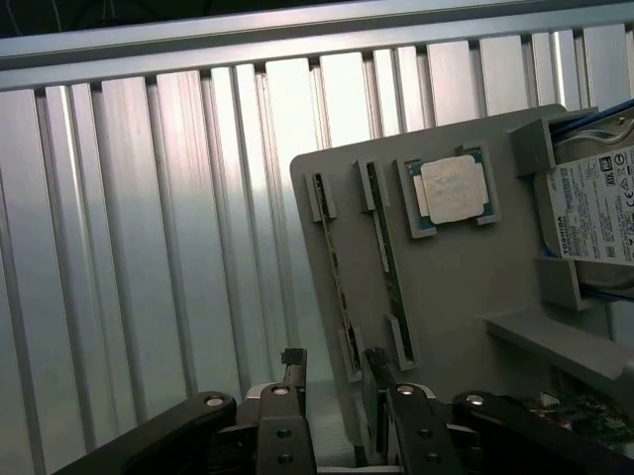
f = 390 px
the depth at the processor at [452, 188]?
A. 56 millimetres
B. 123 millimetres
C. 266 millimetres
C

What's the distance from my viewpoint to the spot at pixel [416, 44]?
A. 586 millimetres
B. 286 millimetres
B

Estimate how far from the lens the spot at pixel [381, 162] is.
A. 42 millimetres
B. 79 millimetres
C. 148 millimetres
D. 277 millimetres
D

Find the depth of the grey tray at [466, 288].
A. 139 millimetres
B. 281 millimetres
B

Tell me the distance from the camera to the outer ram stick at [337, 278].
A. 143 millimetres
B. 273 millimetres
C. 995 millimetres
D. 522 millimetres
B

